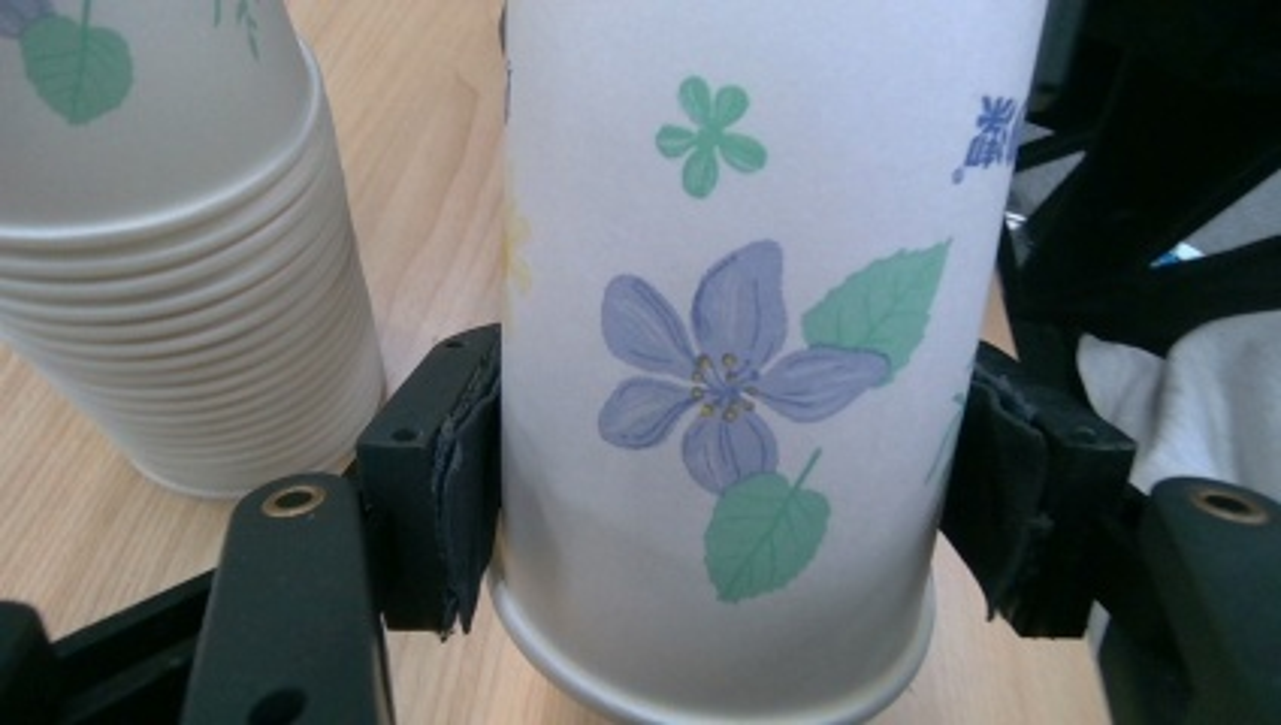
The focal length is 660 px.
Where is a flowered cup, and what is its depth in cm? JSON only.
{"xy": [762, 143], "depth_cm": 5.6}
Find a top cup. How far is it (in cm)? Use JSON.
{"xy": [158, 89], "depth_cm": 9.0}
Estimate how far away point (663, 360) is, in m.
0.064
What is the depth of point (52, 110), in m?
0.085
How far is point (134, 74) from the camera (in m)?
0.087
